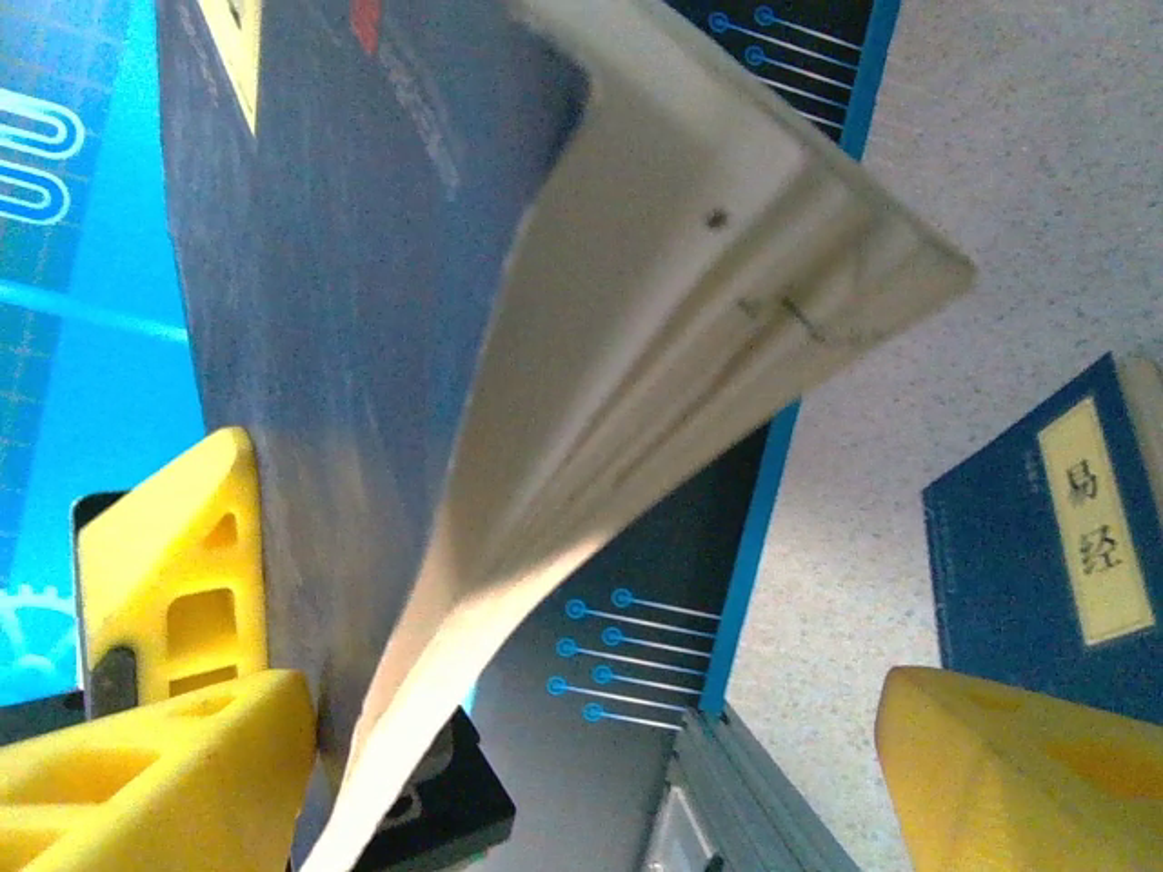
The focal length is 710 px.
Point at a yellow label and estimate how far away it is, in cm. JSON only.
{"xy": [1109, 585], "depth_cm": 25.0}
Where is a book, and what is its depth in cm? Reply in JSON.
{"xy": [1043, 522], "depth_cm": 28.7}
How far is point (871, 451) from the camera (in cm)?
45.6
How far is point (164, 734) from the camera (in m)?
0.072
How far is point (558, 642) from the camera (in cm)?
64.1
